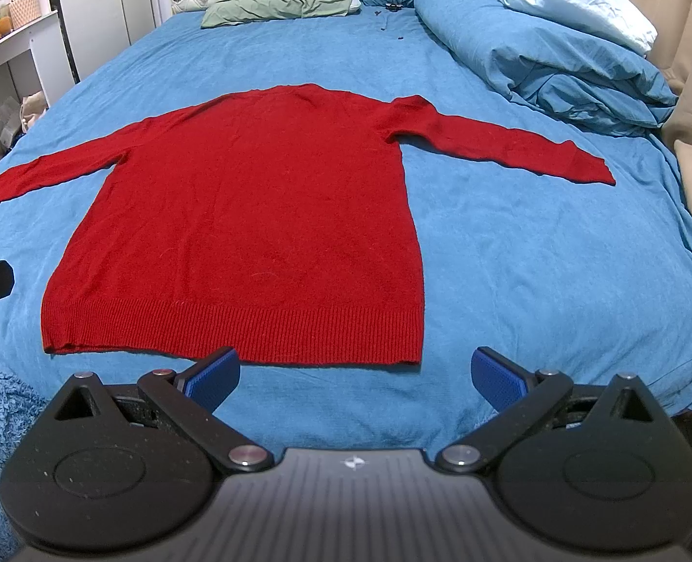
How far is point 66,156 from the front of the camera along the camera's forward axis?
50.7 centimetres

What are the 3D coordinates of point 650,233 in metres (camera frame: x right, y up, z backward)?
(0.456, 0.068, -0.399)

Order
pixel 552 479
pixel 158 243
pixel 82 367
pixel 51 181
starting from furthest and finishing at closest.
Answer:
pixel 51 181, pixel 158 243, pixel 82 367, pixel 552 479

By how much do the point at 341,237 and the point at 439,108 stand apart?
38.0 cm

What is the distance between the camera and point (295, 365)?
0.955 feet

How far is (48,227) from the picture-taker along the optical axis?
393mm

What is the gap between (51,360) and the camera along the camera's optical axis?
27.5 cm

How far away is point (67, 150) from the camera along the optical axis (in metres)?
0.522

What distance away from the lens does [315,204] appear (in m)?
0.410

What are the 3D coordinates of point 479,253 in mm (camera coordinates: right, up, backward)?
(142, 29, -370)

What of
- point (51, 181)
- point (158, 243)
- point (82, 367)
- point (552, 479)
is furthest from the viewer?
point (51, 181)

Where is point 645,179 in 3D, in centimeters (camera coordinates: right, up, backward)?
(58.0, 19.2, -50.7)

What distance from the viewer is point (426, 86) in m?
0.657

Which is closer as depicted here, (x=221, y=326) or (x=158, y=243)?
(x=221, y=326)

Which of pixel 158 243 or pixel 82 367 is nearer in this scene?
pixel 82 367

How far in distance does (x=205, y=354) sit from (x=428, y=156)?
39.0cm

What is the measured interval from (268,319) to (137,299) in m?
0.139

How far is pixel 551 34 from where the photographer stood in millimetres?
530

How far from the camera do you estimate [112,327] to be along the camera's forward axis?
297 millimetres

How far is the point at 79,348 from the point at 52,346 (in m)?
0.037

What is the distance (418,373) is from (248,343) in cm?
14.3

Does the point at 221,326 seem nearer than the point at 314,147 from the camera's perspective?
Yes

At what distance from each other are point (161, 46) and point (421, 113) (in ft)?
3.362
